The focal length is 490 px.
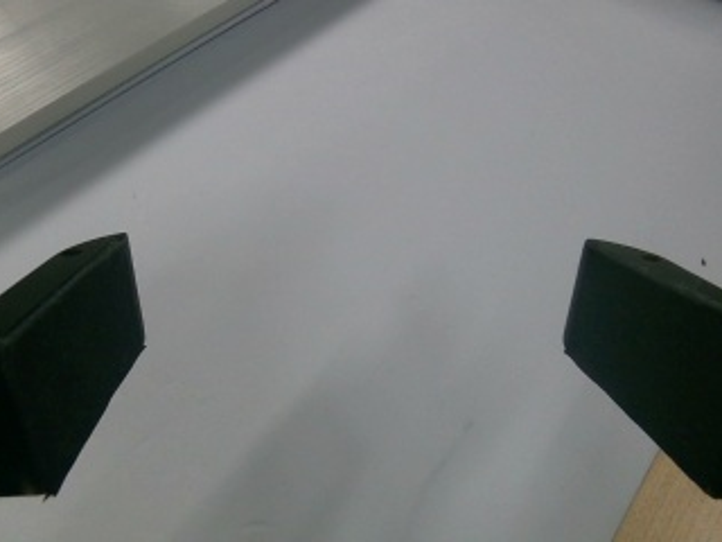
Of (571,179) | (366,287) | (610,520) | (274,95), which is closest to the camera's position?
(610,520)

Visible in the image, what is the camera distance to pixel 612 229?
19.3 centimetres

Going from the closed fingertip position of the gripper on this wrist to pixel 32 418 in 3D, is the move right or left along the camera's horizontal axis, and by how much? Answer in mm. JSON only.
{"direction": "left", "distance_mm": 46}

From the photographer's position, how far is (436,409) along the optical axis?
0.497ft

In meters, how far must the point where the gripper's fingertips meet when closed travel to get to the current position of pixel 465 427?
0.065

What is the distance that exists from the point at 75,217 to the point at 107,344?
13.3cm

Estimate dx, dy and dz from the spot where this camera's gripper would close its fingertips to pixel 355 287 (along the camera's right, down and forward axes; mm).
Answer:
(-3, 4, 63)

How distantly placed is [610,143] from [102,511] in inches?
9.23

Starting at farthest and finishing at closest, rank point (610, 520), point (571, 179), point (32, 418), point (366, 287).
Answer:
point (571, 179)
point (366, 287)
point (610, 520)
point (32, 418)

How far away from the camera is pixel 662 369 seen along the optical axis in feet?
0.265

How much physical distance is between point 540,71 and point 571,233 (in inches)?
3.96

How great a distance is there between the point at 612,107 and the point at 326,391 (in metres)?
0.186

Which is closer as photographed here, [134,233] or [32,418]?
[32,418]

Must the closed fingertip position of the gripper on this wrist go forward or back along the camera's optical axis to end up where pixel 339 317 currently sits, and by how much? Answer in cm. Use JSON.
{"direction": "forward", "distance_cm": 5.6}

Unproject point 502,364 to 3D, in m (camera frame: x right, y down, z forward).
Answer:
(0.045, 0.030, 0.160)

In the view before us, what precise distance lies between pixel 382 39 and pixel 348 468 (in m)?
0.216

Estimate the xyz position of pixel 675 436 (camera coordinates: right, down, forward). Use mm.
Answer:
(48, 25, 79)

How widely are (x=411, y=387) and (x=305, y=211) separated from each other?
0.081m

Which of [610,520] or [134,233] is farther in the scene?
[134,233]

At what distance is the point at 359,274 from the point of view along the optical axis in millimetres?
178

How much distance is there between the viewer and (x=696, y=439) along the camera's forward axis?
2.97 inches

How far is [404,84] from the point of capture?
9.40 inches

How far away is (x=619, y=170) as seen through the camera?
21.0 centimetres

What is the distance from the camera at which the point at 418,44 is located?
0.258 metres

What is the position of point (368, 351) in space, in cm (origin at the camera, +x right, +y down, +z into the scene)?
(0.2, 2.6, 16.1)

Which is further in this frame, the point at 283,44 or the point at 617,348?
the point at 283,44

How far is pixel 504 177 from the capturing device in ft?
0.676
